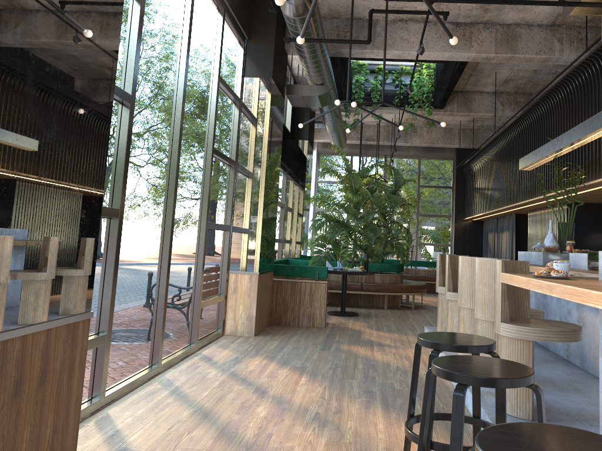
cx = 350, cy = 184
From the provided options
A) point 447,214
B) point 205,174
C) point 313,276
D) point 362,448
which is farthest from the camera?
point 447,214

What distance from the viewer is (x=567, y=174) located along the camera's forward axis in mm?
7041

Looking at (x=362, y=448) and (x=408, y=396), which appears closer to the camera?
(x=362, y=448)

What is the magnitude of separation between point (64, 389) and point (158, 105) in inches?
99.5

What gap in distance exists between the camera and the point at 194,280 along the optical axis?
5.44 m

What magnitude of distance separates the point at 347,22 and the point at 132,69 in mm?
4419

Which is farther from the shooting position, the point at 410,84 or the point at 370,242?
the point at 370,242

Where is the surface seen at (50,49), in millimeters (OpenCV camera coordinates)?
(-1249, -559, 2171)

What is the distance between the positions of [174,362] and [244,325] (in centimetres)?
164

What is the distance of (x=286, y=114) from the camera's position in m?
10.1

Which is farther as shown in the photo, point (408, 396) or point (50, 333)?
point (408, 396)

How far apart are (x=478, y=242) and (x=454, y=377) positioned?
502 inches

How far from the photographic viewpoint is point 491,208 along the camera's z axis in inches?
446

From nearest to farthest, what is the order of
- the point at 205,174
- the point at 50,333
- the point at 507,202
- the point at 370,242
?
the point at 50,333
the point at 205,174
the point at 507,202
the point at 370,242

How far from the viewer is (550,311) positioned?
224 inches

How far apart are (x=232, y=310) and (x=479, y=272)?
11.3 feet

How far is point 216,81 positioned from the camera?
18.8 feet

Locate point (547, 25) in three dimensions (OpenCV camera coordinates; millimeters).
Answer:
(2818, -2271, 7483)

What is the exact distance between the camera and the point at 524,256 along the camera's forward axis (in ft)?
22.2

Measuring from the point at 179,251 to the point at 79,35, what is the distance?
2929 millimetres

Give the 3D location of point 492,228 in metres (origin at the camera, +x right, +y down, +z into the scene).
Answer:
(3.54, 1.12, 12.99)

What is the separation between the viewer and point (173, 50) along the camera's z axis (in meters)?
4.58

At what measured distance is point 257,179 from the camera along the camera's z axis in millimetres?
6625
